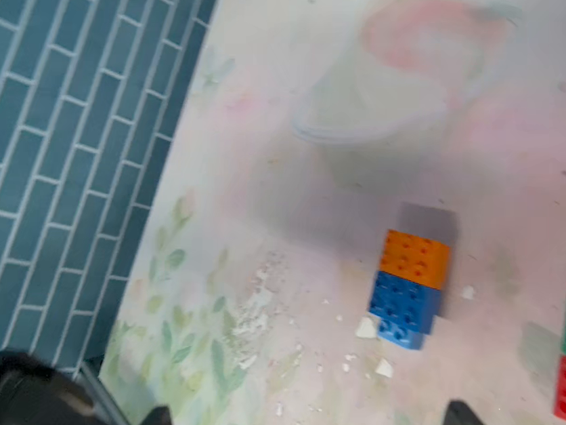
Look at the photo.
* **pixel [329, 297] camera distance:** 46.0 cm.
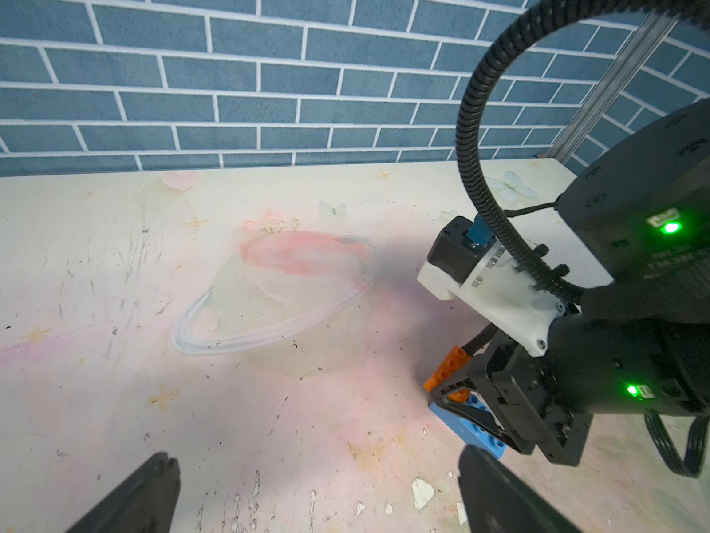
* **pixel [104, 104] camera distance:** 36.0 cm.
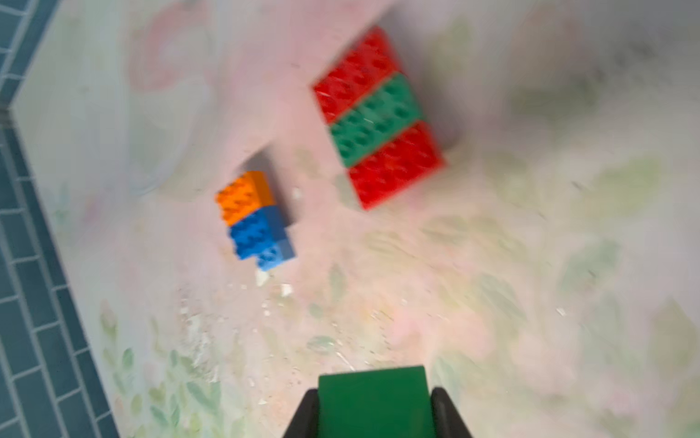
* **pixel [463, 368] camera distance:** 23.9 cm.
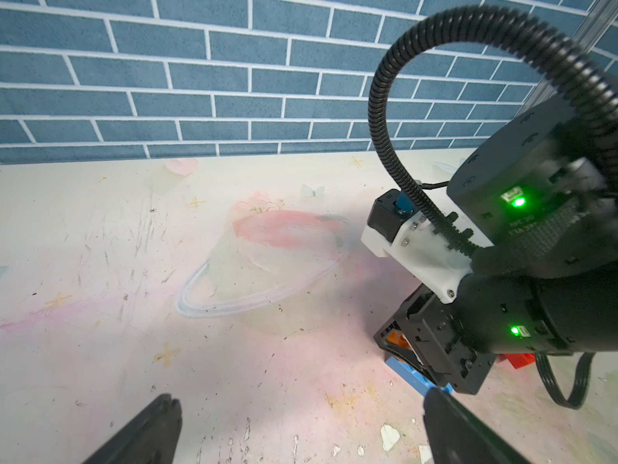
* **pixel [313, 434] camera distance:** 22.8 cm.
